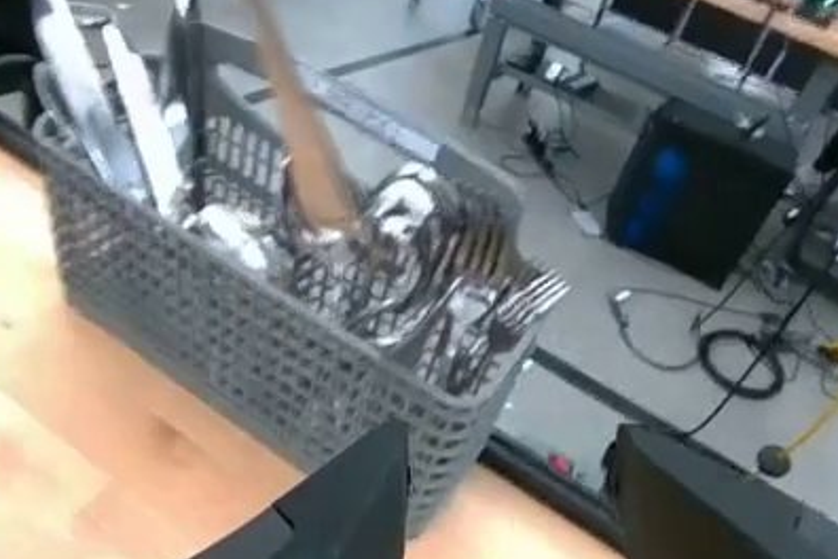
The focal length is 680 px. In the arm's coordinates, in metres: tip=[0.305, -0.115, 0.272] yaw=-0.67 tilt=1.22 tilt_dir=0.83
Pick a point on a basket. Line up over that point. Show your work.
Basket: pixel (242, 339)
Spot straight below the gripper: below the picture
Gap right in the picture ~ -0.095 m
Gap up in the picture ~ 0.223 m
Picture right, in the arm's axes = (cos(yaw), sin(yaw)) = (cos(-0.67), sin(-0.67)) = (0.784, -0.621)
Picture up, in the arm's axes = (-sin(yaw), cos(yaw)) = (0.621, 0.784)
Move = gap right * picture right + gap up * picture up = -0.095 * (0.784, -0.621) + 0.223 * (0.621, 0.784) = (0.064, 0.234) m
New position = tip + move = (0.305, -0.115) + (0.064, 0.234) = (0.369, 0.119) m
Length of the move = sqrt(0.064**2 + 0.234**2) = 0.243 m
Lined up already (within 0.02 m)? 0.243 >= 0.02, so no
